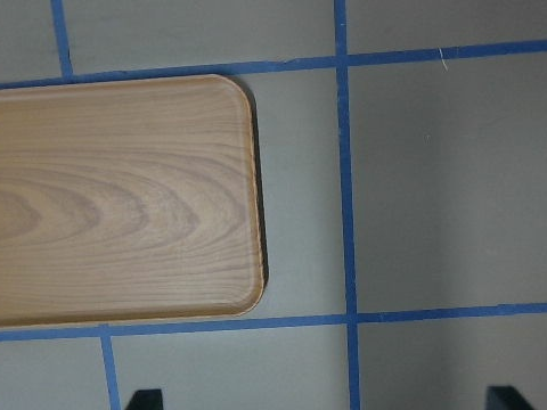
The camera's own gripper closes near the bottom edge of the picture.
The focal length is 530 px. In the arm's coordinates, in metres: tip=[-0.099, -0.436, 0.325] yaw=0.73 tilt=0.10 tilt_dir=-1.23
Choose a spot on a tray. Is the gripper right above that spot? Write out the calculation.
Tray: at (86, 203)
Where the gripper would land: (307, 202)
Gap right in the picture: about -0.205 m
Gap up in the picture: about 0.000 m
Picture right, in the arm's axes = (cos(yaw), sin(yaw)) = (cos(0.73), sin(0.73)) = (0.745, 0.667)
Picture up, in the arm's axes = (-sin(yaw), cos(yaw)) = (-0.667, 0.745)
Move = gap right * picture right + gap up * picture up = -0.205 * (0.745, 0.667) + 0.000 * (-0.667, 0.745) = (-0.153, -0.137) m
New position = tip + move = (-0.099, -0.436) + (-0.153, -0.137) = (-0.252, -0.573) m
Distance to move = sqrt((-0.153)^2 + (-0.137)^2) = 0.205 m
Lined up (within 0.02 m)? 0.205 >= 0.02, so no
